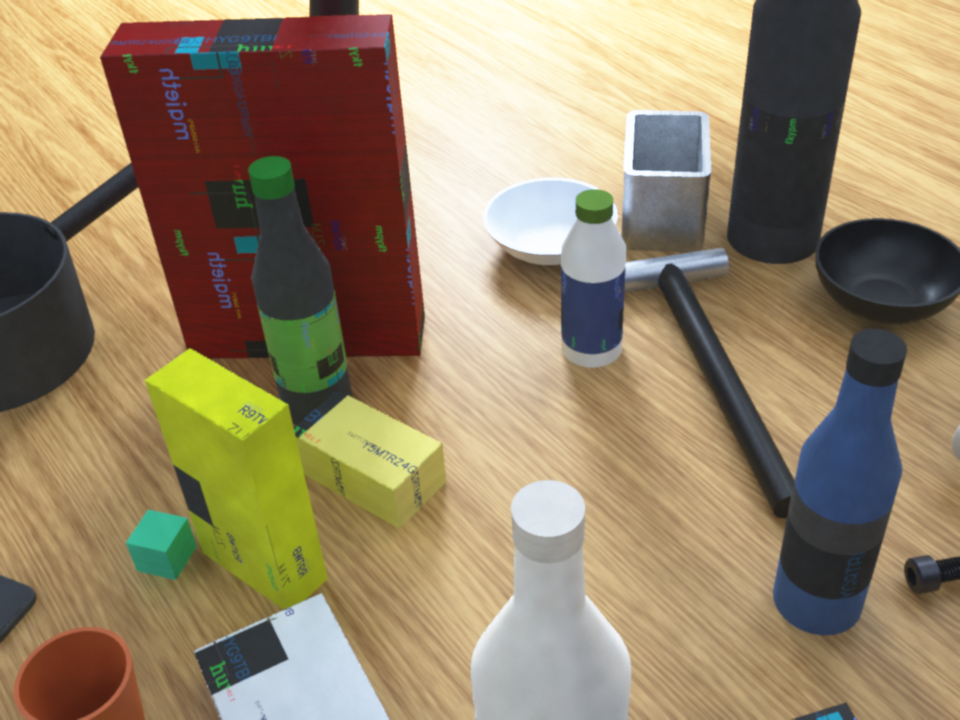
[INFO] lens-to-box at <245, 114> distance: 0.835 metres.
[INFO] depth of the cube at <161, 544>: 0.802 metres.
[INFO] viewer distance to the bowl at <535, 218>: 1.125 metres.
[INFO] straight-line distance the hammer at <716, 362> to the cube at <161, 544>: 0.458 metres.
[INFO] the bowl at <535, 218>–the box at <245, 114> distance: 0.372 metres.
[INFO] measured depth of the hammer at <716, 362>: 0.926 metres.
